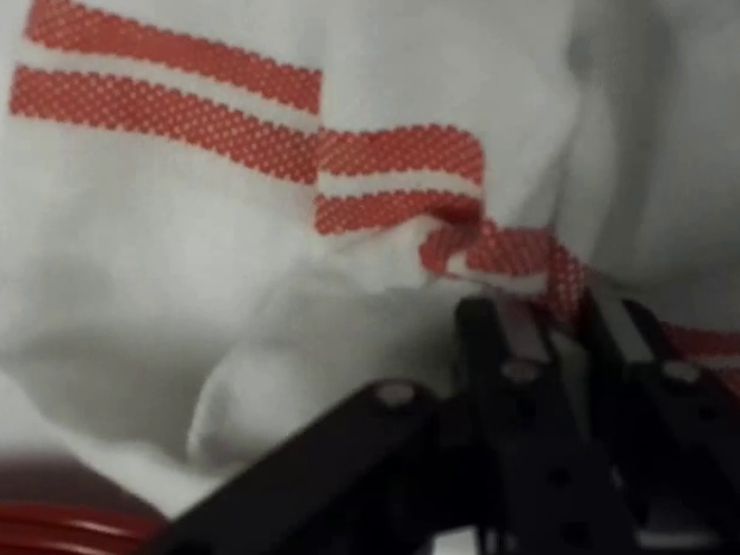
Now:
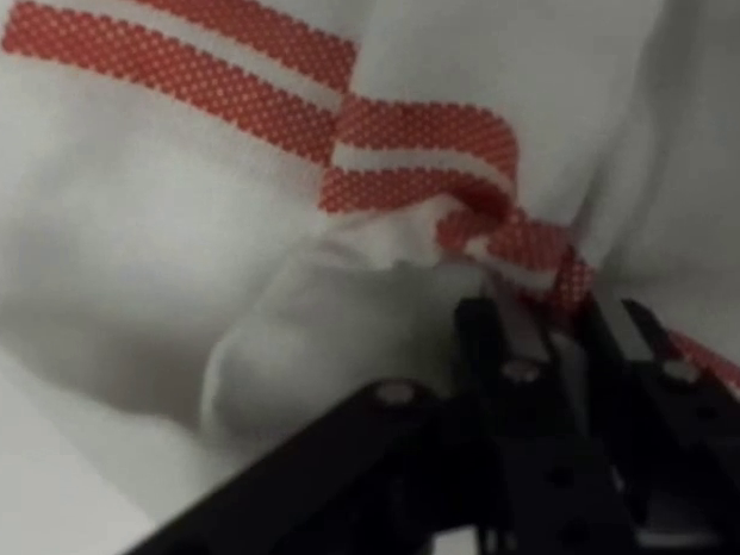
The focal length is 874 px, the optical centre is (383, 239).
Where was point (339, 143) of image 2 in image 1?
moved
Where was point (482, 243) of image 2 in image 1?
moved
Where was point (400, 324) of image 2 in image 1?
moved
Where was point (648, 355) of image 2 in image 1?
on the gripper
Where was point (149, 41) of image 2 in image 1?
moved
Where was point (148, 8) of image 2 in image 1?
moved
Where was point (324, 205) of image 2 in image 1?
moved
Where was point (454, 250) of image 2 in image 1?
moved
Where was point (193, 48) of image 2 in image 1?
moved
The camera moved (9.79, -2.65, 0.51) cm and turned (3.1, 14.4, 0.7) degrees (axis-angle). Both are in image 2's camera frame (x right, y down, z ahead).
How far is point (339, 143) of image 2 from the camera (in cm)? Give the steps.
Match in image 1: it moved, so can't triangulate
Depth by eye ≈ 15.0 cm
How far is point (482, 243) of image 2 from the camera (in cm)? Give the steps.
Match in image 1: it moved, so can't triangulate
Depth by eye ≈ 15.5 cm
